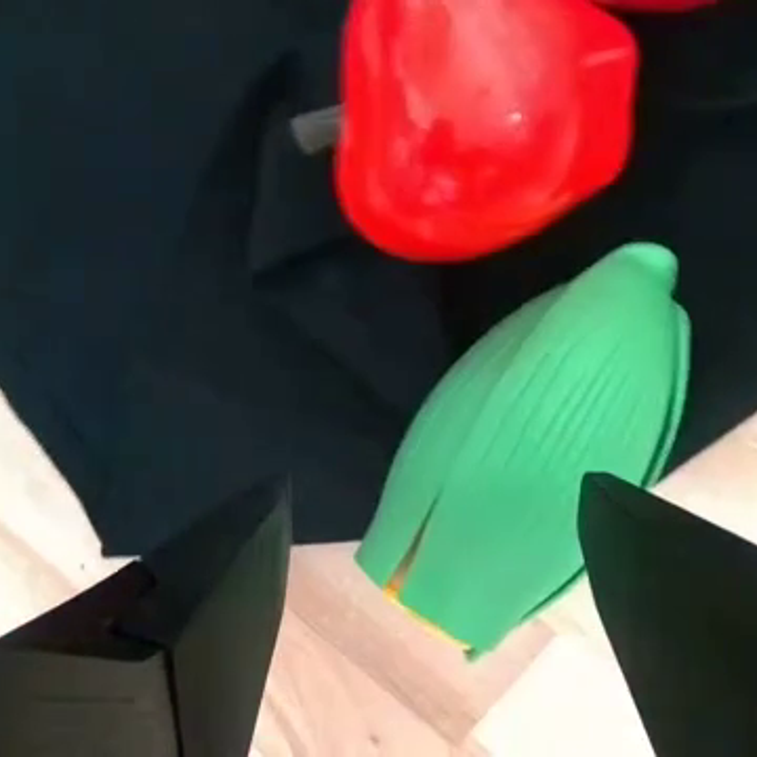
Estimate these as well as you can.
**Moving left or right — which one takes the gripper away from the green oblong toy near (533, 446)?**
Left.

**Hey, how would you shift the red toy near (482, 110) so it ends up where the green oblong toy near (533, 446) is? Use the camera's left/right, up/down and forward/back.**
Right 1.1 centimeters, down 5.9 centimeters, forward 0.9 centimeters.

